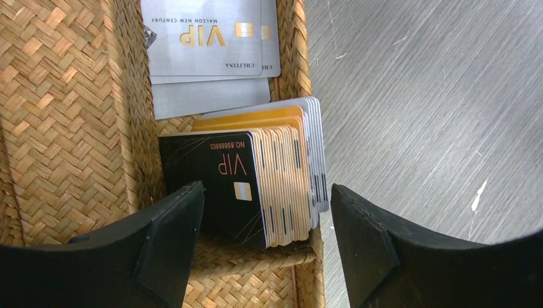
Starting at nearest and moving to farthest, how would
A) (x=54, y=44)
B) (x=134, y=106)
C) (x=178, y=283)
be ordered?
(x=178, y=283)
(x=134, y=106)
(x=54, y=44)

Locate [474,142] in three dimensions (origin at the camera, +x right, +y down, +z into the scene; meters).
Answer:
(0.166, -0.010, 0.224)

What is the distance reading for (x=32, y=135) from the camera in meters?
0.16

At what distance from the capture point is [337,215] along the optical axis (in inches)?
5.34

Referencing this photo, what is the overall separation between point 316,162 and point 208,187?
58 millimetres

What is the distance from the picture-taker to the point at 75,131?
16.8cm

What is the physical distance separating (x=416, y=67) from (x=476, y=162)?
3.79 inches

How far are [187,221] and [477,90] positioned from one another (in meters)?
0.24

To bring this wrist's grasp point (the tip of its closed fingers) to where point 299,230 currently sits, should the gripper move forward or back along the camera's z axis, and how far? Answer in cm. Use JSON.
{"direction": "back", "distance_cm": 2.3}

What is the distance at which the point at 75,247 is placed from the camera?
60 millimetres

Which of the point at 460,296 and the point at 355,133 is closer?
the point at 460,296

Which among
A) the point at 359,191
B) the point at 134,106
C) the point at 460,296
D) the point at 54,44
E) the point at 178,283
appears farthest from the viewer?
the point at 359,191

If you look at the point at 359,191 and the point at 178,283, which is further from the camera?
the point at 359,191

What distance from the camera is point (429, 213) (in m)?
0.22

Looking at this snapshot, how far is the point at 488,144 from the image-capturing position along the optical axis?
227 mm

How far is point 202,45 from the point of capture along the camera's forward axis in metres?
0.17

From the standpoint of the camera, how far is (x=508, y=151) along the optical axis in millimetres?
232

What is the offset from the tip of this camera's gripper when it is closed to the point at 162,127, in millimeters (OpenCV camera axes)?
(-66, -36, 27)

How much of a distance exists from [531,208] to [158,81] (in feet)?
1.06

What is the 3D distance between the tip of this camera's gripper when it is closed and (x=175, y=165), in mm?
56

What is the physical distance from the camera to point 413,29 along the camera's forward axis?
0.20m

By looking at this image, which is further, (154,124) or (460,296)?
(154,124)

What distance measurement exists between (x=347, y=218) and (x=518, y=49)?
227mm

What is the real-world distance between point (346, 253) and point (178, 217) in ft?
0.24

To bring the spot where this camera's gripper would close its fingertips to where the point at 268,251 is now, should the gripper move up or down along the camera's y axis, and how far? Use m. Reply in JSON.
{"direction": "down", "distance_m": 0.031}

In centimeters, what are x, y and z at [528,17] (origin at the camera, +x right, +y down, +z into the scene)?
(20.6, -11.0, 22.0)

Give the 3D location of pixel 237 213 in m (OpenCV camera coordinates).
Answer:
(-0.016, 0.028, 0.132)
